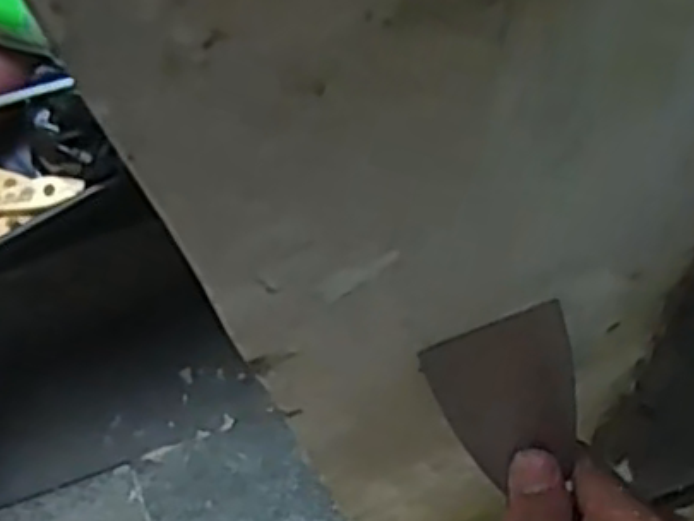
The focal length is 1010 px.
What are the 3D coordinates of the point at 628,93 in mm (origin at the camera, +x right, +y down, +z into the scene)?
(61, -36, 220)

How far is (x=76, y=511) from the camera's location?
2.798 ft

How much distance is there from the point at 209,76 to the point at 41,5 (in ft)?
0.097

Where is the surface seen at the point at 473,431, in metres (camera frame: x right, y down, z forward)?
(0.047, 0.063, 0.369)

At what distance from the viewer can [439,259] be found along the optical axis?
10.58 inches

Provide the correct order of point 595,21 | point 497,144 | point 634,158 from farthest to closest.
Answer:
point 634,158 → point 497,144 → point 595,21

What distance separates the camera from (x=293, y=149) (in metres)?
0.193

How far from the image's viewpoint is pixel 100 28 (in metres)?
0.149

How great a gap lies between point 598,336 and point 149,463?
54.7cm

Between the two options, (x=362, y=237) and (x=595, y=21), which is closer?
(x=595, y=21)

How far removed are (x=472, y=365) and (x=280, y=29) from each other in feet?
0.696

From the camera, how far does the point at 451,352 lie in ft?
1.132

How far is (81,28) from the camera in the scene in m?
0.148

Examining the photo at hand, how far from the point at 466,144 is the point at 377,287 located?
0.067 m

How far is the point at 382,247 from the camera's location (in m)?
0.251

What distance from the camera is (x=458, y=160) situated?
221 mm

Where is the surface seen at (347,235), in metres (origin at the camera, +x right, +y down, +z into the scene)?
(0.000, -0.005, 0.238)

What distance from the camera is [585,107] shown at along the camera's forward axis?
0.217 m

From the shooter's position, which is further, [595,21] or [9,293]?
[9,293]

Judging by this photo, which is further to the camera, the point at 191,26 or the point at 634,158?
the point at 634,158

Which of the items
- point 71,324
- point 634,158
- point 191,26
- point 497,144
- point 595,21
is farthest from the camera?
point 71,324

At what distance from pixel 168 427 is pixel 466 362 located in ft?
1.831

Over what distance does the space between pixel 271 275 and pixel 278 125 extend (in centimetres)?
6.5
